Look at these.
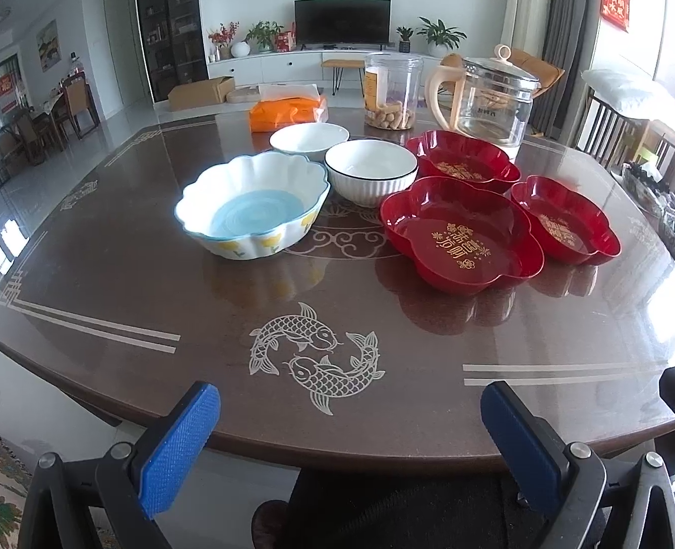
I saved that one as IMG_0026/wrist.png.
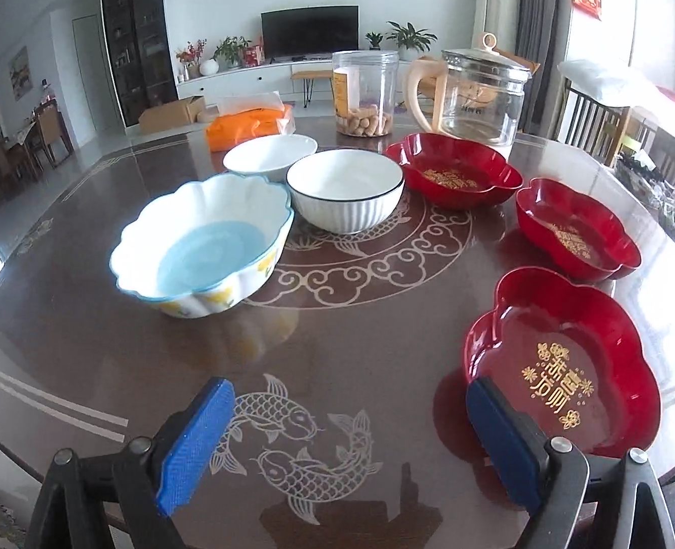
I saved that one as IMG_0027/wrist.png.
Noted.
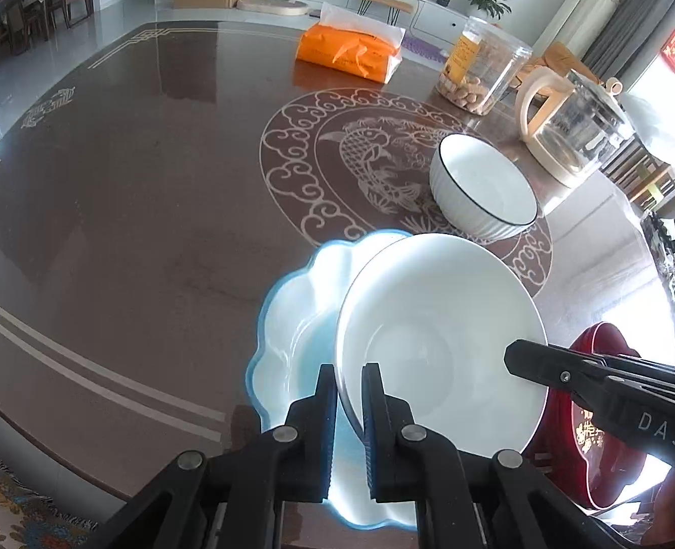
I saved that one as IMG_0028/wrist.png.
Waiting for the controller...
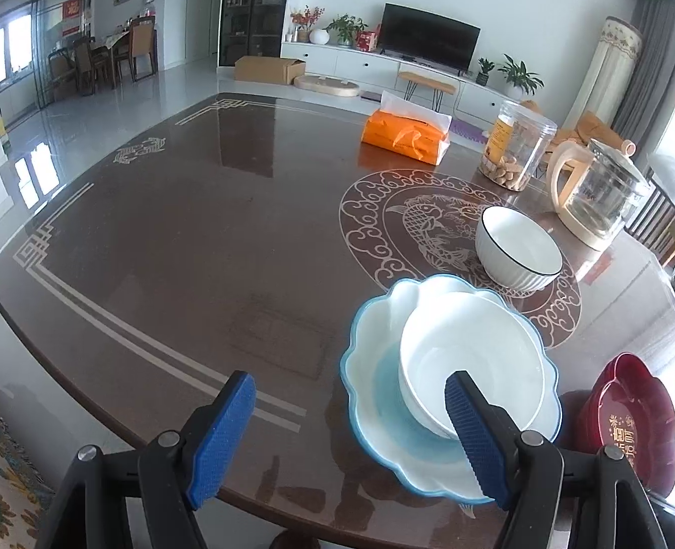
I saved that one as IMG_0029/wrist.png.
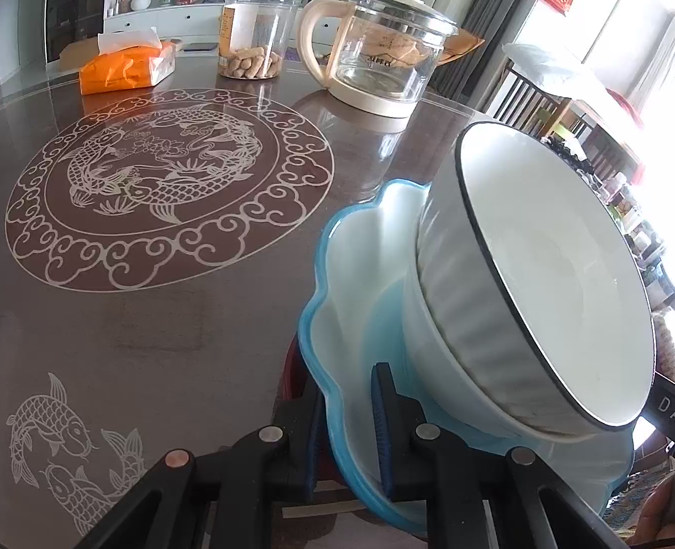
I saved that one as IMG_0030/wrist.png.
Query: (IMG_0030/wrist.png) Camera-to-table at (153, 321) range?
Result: The photo places the table at (153, 321) at a depth of 16.3 cm.
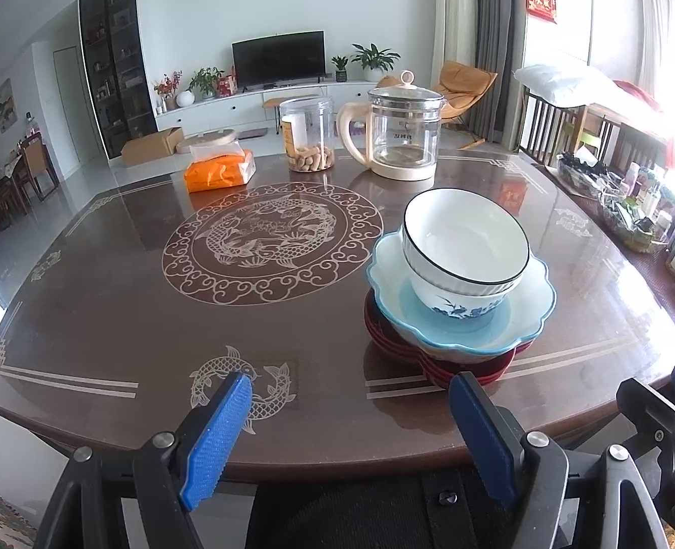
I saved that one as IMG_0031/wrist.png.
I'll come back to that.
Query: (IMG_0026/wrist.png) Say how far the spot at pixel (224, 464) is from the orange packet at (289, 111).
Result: Between the spot at pixel (224, 464) and the orange packet at (289, 111), the distance is 87.1 cm.
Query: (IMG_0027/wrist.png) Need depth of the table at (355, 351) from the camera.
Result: In camera coordinates, the table at (355, 351) has a depth of 22.0 cm.
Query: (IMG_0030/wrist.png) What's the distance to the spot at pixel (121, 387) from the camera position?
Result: The camera depth at the spot at pixel (121, 387) is 13.5 cm.
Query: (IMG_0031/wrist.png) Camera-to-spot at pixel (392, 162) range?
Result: Looking through the camera, the spot at pixel (392, 162) is about 60.1 cm away.
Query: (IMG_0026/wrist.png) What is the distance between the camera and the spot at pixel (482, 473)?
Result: The spot at pixel (482, 473) lies at roughly 18.7 cm from the camera.
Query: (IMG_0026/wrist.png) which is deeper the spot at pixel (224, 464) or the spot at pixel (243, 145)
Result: Of the spot at pixel (224, 464) and the spot at pixel (243, 145), the more remote from the camera is the spot at pixel (224, 464).
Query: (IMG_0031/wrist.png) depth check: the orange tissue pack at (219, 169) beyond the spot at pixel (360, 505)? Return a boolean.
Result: true
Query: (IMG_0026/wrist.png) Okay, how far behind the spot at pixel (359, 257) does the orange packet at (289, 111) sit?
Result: Seen from the camera, the orange packet at (289, 111) lies further off than the spot at pixel (359, 257) by about 21.7 cm.
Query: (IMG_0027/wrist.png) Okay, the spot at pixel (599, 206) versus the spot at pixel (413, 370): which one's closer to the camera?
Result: Of the spot at pixel (413, 370) and the spot at pixel (599, 206), the one nearer the lens is the spot at pixel (413, 370).
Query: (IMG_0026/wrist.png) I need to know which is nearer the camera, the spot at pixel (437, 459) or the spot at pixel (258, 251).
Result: The nearer to the camera, of the spot at pixel (437, 459) and the spot at pixel (258, 251), is the spot at pixel (437, 459).
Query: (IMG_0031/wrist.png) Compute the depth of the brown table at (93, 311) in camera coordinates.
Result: The brown table at (93, 311) appears at a camera distance of 37.3 cm.
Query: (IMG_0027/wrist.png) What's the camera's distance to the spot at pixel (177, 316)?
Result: The camera sees the spot at pixel (177, 316) at a depth of 23.0 cm.
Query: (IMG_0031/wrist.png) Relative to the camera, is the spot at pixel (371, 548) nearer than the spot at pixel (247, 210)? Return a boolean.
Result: true
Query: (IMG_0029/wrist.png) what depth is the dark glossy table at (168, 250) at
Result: The photo places the dark glossy table at (168, 250) at a depth of 30.2 cm.
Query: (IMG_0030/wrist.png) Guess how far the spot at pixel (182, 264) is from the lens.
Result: The camera is separated from the spot at pixel (182, 264) by 19.1 cm.
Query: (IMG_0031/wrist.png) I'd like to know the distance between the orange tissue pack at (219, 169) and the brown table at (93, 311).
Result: The orange tissue pack at (219, 169) and the brown table at (93, 311) sit about 38.2 cm from each other.
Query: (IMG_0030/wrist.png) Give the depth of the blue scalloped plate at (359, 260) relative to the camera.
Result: The z-distance from the camera to the blue scalloped plate at (359, 260) is 12.2 cm.
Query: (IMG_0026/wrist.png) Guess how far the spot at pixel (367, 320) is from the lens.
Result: The depth of the spot at pixel (367, 320) is 27.1 cm.
